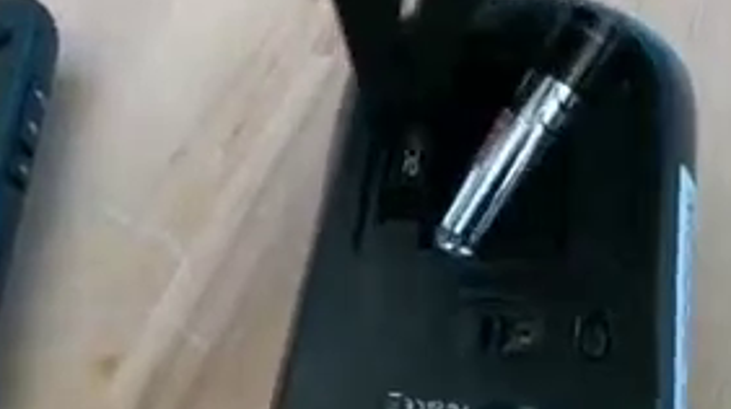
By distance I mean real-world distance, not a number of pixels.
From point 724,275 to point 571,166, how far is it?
0.138ft

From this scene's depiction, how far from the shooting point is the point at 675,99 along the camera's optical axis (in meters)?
0.133

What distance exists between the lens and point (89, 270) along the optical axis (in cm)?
17.4

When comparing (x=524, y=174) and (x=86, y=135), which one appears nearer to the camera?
(x=524, y=174)

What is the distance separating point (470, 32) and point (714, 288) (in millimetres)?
62

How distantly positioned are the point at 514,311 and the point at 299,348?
3.1 cm

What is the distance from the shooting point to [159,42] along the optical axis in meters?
0.218

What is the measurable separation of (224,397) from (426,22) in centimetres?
7.4

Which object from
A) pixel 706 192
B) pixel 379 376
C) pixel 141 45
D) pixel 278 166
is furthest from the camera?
pixel 141 45

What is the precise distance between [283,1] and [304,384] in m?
0.129

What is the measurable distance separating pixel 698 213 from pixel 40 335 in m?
0.129

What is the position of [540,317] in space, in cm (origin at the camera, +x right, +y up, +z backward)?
(2.5, -1.6, -11.6)

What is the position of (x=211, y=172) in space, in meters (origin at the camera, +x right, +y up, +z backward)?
(-0.033, 0.007, -0.186)

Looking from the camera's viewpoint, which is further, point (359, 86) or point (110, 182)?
point (110, 182)

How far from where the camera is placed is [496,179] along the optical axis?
126mm

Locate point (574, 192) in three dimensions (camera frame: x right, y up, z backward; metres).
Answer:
(0.032, 0.002, -0.126)

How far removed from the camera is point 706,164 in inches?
6.43

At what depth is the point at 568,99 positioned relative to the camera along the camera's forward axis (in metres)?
0.131

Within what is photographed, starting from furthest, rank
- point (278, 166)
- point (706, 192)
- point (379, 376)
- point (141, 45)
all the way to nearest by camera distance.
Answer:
point (141, 45)
point (278, 166)
point (706, 192)
point (379, 376)

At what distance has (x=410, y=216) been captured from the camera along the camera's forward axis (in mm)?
128

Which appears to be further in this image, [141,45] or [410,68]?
[141,45]

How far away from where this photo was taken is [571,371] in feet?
0.364

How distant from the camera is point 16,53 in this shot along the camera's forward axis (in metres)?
0.198
